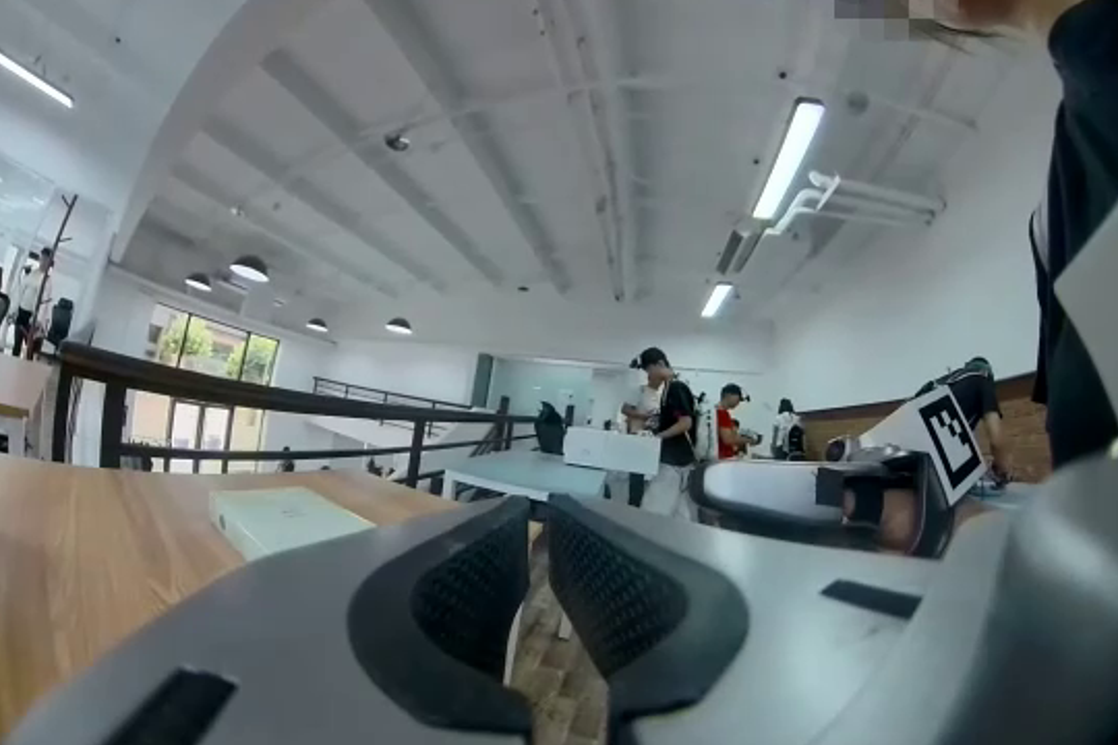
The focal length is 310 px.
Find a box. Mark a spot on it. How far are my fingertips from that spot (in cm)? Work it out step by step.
Where the fingertips would meet: pixel (559, 485), depth ≈ 11.0 cm
Box: pixel (589, 448), depth ≈ 214.9 cm
Forward = object depth - fingertip depth = 214.9 - 11.0 = 203.9 cm
Right of the fingertips ≈ 35.1 cm
Down from the fingertips ≈ 70.5 cm
Total distance = sqrt(forward^2 + right^2 + down^2) = sqrt(203.9^2 + 35.1^2 + 70.5^2) = 218.6 cm
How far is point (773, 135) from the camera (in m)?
2.078
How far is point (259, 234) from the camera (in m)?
4.782
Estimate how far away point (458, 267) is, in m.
6.508
